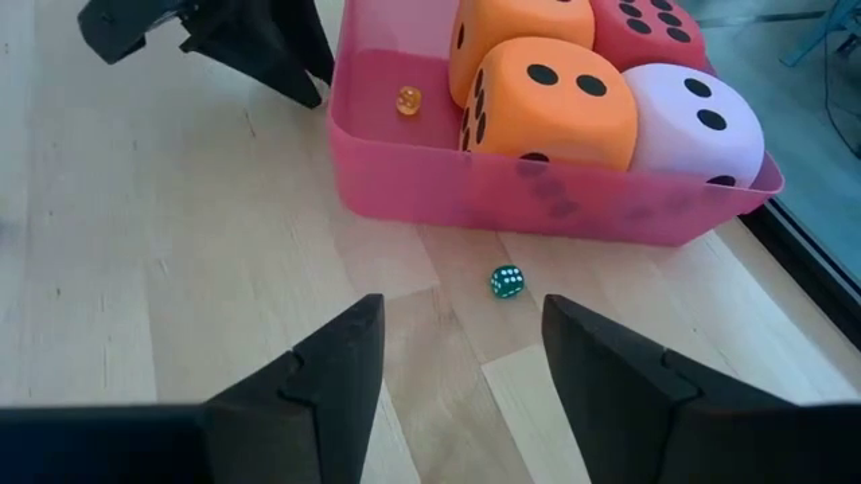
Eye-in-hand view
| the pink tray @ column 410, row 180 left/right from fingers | Left 20 mm. |
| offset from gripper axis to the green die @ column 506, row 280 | Right 31 mm, down 45 mm. |
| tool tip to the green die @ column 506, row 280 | 128 mm. |
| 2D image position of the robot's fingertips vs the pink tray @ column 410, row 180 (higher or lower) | Lower. |
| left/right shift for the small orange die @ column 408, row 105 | Left 25 mm. |
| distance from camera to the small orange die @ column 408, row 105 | 301 mm. |
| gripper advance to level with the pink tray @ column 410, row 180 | 118 mm. |
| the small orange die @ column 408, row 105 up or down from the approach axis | Up. |
